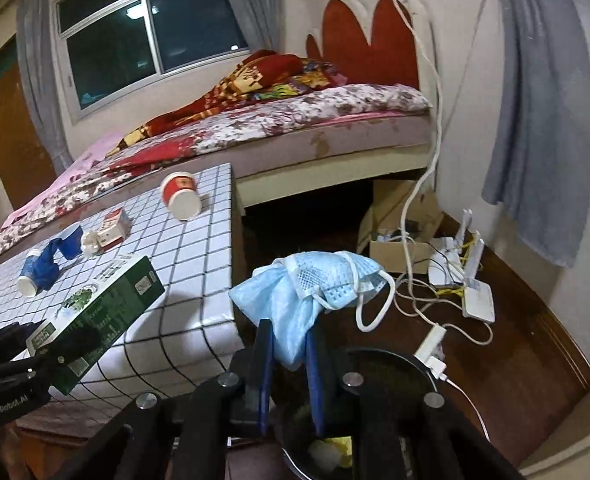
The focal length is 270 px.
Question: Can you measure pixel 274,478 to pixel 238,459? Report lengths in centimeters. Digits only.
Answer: 9.3

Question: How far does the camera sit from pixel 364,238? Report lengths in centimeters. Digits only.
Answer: 91.6

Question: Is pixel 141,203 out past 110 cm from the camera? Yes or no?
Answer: no

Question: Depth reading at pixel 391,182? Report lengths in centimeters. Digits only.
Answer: 94.8

